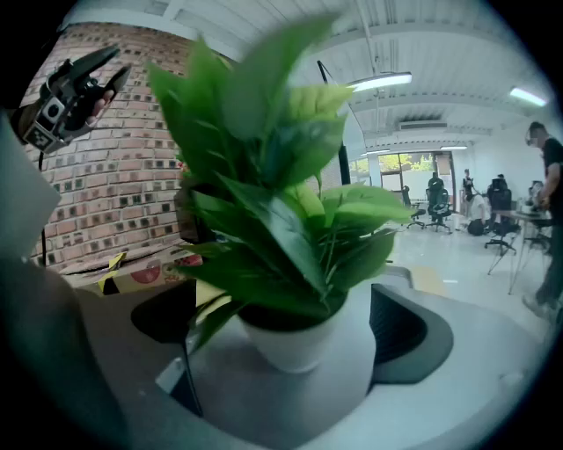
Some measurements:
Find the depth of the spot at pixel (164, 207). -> I'd say 56.8 cm.
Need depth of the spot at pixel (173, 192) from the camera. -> It's 60.6 cm away.
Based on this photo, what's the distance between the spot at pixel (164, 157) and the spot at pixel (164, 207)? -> Around 28.1 cm, point to point.
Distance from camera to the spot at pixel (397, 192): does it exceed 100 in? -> yes
